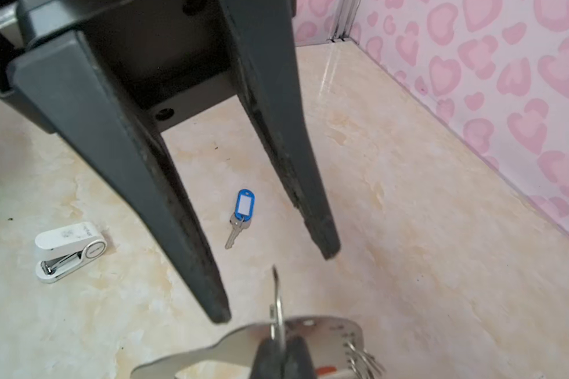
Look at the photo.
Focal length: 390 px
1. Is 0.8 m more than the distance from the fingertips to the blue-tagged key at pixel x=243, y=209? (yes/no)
yes
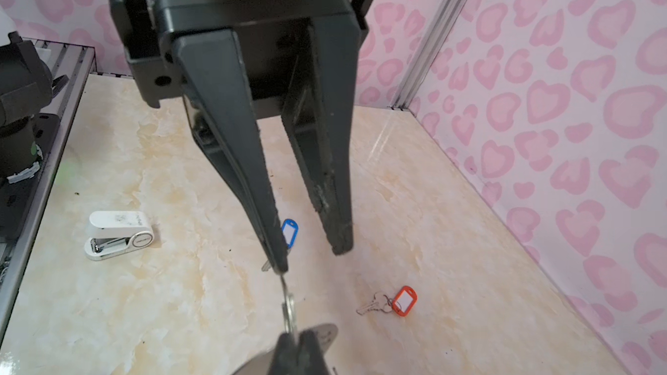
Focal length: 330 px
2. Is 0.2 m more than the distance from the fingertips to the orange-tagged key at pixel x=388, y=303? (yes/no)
no
